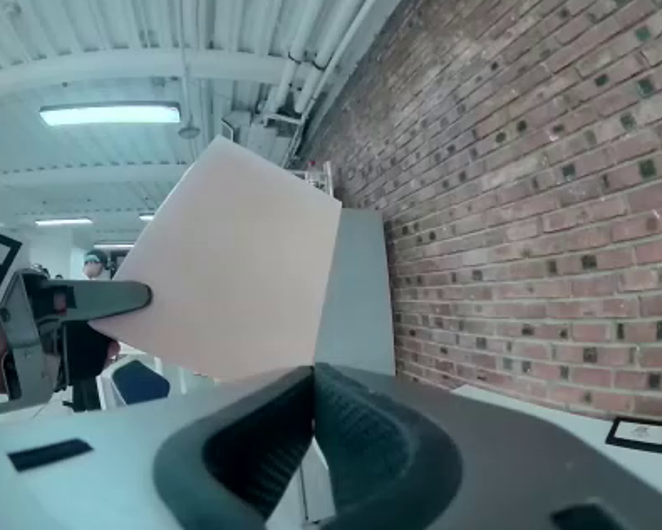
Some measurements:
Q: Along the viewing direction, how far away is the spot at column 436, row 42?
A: 31.5 inches
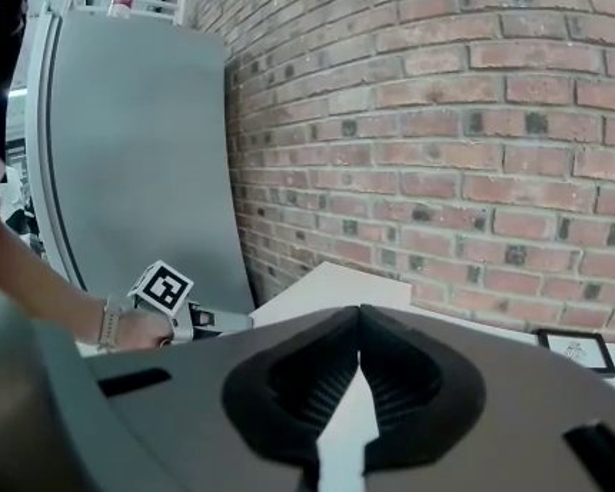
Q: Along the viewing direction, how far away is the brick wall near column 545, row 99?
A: 5.9 inches
